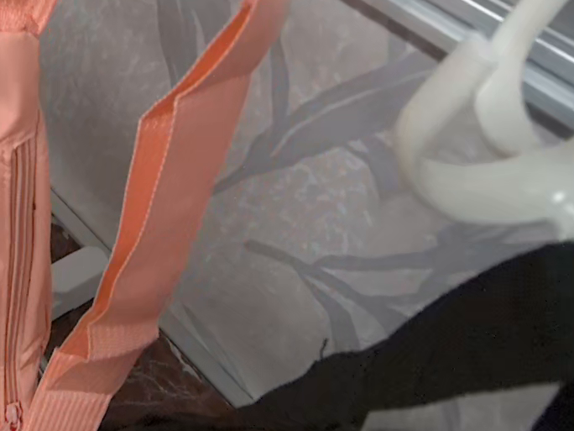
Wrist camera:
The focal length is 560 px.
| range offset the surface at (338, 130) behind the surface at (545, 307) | 331 mm. |
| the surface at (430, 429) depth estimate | 548 mm. |
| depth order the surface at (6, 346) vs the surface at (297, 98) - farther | The surface at (297, 98). |
